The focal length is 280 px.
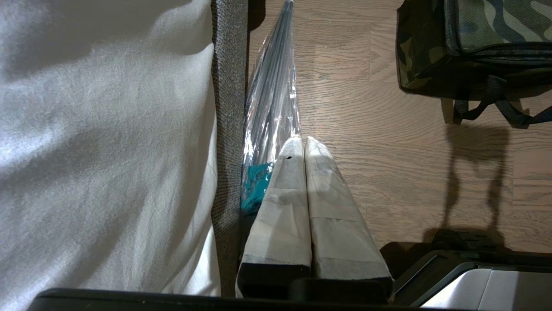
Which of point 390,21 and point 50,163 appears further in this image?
point 390,21

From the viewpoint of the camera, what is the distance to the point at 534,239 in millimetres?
588

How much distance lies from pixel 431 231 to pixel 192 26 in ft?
1.99

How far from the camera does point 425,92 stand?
592 mm

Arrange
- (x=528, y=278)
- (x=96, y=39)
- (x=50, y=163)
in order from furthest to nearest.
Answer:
(x=528, y=278), (x=96, y=39), (x=50, y=163)

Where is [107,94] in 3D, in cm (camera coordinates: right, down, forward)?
(-7.0, -2.7, 11.6)

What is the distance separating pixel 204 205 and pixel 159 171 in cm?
8.9

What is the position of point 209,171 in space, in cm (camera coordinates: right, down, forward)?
(-5.9, 1.1, 24.8)

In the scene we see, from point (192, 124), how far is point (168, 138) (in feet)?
0.12

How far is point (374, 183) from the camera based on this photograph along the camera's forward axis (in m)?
0.60

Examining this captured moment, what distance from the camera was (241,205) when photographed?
1.666 feet

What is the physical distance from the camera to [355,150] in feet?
1.98

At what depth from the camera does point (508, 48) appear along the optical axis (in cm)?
42.0

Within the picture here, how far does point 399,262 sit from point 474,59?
16.22 inches

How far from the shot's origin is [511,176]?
592mm

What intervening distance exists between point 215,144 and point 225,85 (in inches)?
3.69

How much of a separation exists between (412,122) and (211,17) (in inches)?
19.25

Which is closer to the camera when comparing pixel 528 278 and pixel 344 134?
pixel 528 278

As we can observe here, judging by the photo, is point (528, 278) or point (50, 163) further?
point (528, 278)

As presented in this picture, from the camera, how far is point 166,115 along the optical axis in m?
0.16

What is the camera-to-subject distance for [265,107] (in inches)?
22.67

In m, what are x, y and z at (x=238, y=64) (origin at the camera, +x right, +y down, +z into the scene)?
(-0.055, -0.139, 0.409)

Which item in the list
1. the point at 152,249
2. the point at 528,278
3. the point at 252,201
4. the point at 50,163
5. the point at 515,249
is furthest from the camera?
the point at 515,249
